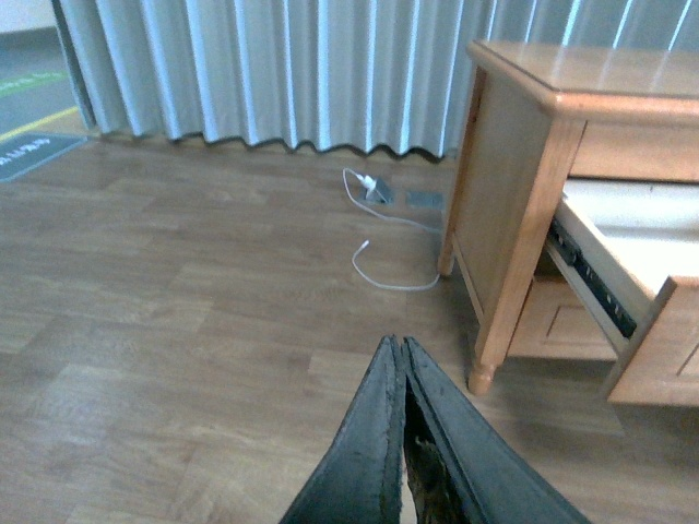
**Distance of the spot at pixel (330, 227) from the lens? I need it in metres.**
1.203

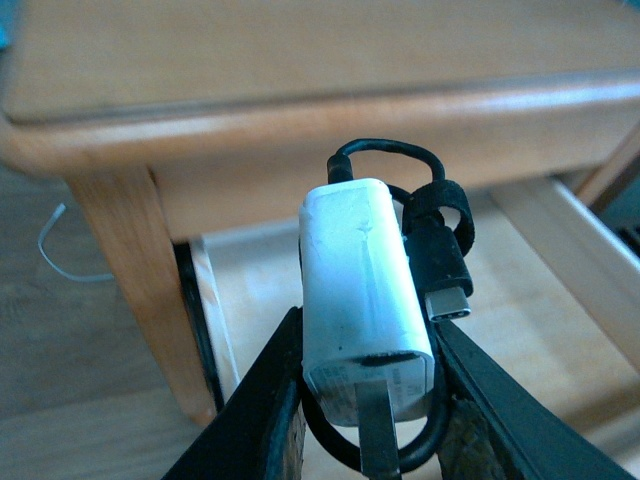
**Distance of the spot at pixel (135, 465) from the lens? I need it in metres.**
0.511

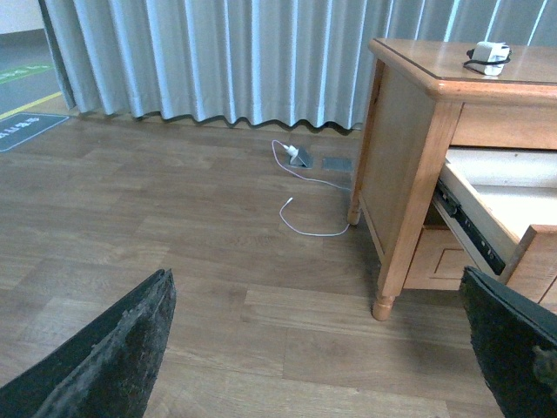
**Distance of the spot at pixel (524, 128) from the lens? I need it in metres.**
0.478

